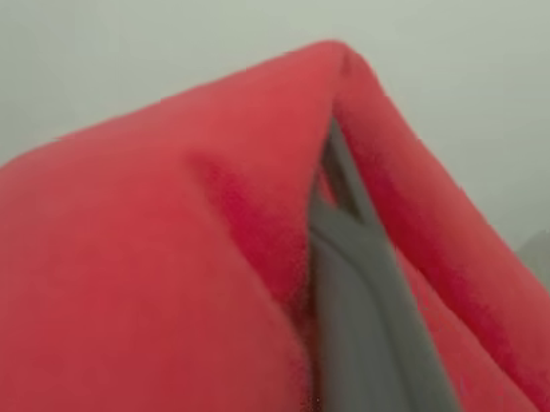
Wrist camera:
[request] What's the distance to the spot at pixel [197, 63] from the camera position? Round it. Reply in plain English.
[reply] The distance from the camera to the spot at pixel [197, 63] is 86 cm.
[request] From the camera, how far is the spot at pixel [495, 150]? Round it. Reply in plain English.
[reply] The spot at pixel [495, 150] has a depth from the camera of 82 cm.
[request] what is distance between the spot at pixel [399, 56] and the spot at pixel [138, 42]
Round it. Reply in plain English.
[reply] The distance separating the spot at pixel [399, 56] and the spot at pixel [138, 42] is roughly 35 cm.
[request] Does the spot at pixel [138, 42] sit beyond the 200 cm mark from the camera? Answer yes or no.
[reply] No.
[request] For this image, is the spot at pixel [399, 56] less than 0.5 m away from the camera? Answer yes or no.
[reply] No.
